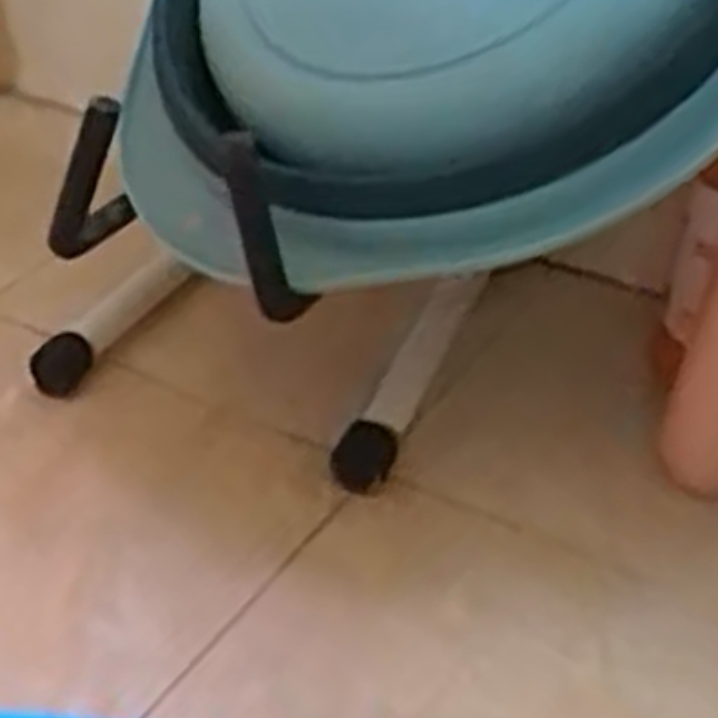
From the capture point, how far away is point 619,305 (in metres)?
0.978

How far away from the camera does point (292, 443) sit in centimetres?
79.7

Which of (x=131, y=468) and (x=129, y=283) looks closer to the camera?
(x=131, y=468)

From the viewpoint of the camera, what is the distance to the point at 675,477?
0.808 metres

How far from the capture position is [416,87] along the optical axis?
2.346ft

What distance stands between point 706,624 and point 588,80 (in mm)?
276

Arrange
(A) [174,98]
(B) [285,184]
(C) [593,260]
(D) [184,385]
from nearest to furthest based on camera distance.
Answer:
(B) [285,184] → (A) [174,98] → (D) [184,385] → (C) [593,260]

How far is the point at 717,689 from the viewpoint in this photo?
664mm

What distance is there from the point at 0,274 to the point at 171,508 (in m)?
0.250

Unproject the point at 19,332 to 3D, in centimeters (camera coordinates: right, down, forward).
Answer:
(-21.7, -1.6, 85.7)

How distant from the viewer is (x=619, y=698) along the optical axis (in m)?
0.657

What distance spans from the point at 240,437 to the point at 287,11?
0.813 feet

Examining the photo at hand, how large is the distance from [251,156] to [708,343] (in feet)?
0.897

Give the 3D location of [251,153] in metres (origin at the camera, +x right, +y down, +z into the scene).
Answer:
(-0.053, -0.102, 0.671)

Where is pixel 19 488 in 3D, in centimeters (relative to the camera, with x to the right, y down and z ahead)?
(-19.0, 7.3, 75.5)

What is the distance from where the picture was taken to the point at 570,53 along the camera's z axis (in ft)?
2.313

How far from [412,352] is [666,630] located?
24.0cm

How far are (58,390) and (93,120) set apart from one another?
224 millimetres

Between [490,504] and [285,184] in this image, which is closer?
[285,184]

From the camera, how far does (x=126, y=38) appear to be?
3.491 feet

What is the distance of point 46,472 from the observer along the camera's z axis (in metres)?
0.776

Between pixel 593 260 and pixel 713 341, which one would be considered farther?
pixel 593 260

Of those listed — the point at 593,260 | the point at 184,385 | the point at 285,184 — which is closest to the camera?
the point at 285,184
